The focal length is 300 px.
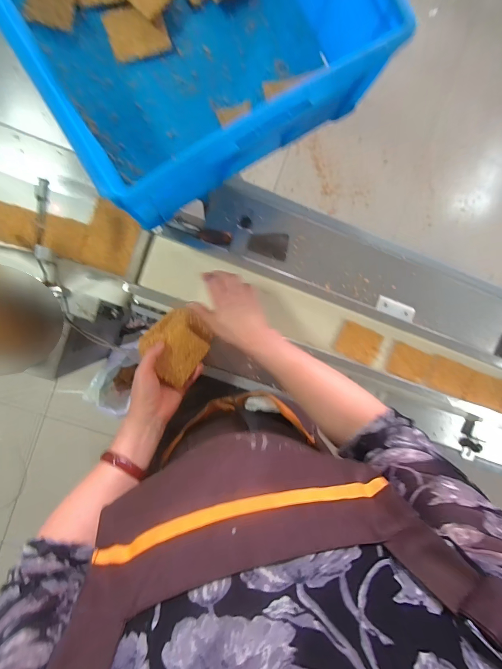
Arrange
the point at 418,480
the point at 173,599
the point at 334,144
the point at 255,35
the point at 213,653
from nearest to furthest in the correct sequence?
the point at 213,653
the point at 173,599
the point at 418,480
the point at 255,35
the point at 334,144

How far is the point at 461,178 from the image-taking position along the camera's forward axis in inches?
53.74

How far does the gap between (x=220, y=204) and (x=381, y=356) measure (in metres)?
0.46

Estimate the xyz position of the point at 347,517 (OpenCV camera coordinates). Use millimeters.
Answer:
(72, 137, 226)

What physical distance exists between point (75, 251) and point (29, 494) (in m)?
1.19

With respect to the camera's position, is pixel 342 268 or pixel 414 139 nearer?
pixel 342 268

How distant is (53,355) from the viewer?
0.67 m

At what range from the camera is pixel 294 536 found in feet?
0.70

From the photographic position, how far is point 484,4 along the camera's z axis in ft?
4.38

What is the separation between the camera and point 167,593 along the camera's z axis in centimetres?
18.7

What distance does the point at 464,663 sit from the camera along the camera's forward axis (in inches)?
5.98

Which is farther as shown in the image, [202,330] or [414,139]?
[414,139]

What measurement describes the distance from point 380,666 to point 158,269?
1.891 ft

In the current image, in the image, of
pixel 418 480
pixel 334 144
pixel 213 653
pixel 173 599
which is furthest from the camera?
pixel 334 144

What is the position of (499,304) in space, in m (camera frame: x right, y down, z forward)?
(0.542, -0.066, 0.660)

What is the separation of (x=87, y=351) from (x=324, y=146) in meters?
1.22

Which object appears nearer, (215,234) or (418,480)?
(418,480)

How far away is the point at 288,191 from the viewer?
132.6 centimetres

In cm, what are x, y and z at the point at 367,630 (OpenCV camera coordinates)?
(6.4, 16.2, 16.5)

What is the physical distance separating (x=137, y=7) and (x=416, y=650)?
0.74 m

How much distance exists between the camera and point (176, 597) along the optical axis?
0.18m

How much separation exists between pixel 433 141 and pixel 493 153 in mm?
512

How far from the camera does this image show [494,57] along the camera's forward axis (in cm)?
141.2
